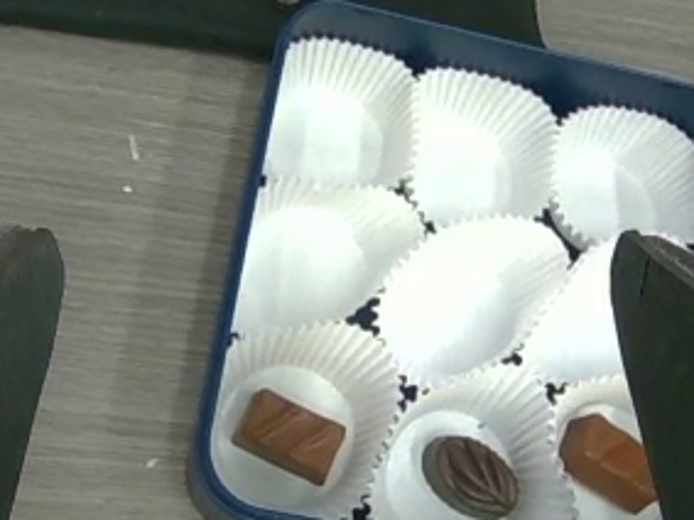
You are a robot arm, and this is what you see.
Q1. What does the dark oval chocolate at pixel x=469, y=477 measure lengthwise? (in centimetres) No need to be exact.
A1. Around 3 cm long.

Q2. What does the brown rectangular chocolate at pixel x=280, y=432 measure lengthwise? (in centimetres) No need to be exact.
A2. Around 3 cm long.

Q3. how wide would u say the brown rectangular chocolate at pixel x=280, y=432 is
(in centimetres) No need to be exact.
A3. About 2 cm across.

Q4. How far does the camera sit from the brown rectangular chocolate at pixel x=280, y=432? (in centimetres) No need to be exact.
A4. The brown rectangular chocolate at pixel x=280, y=432 sits about 32 cm away.

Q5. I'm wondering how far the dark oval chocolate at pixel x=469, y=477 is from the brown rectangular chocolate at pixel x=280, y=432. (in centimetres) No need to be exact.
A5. About 7 cm.

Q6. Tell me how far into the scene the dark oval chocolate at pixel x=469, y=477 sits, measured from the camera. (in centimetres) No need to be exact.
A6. Approximately 33 cm.

